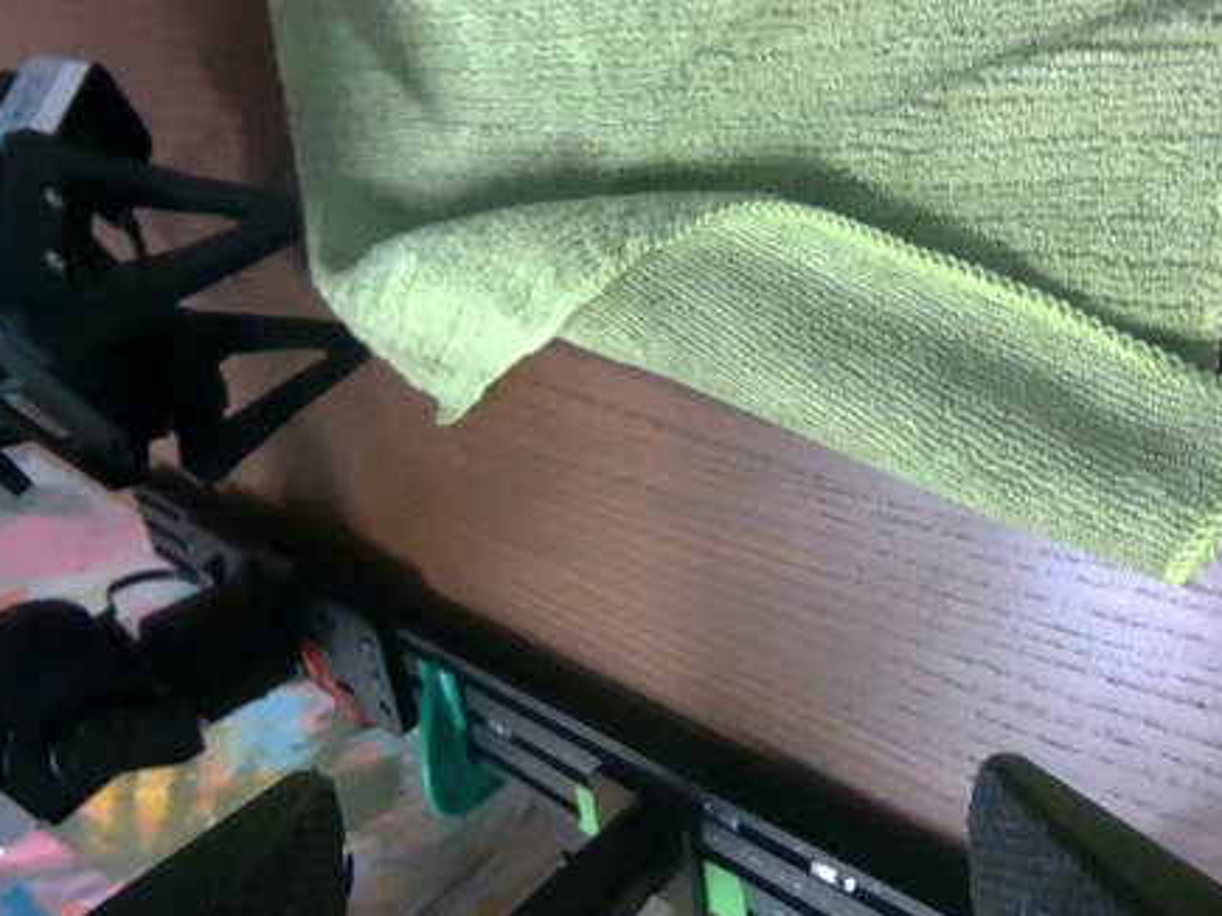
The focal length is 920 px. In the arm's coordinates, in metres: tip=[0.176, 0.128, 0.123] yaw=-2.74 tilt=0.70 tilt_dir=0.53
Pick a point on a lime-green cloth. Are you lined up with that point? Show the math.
Lime-green cloth: at (866, 209)
Going straight down, the gripper lands at: (1045, 450)
Error right in the picture ≈ -0.053 m
Error up in the picture ≈ 0.036 m
Picture right, in the arm's axes = (cos(yaw), sin(yaw)) = (cos(-2.74), sin(-2.74)) = (-0.920, -0.391)
Picture up, in the arm's axes = (-sin(yaw), cos(yaw)) = (0.391, -0.920)
Move = error right · picture right + error up · picture up = -0.053 · (-0.920, -0.391) + 0.036 · (0.391, -0.920) = (0.063, -0.012) m
Target = tip + move = (0.176, 0.128) + (0.063, -0.012) = (0.239, 0.116) m
Distance to move = √(0.063² + (-0.012)²) = 0.064 m
Lined up (within 0.02 m)? 0.064 ≥ 0.02, so no
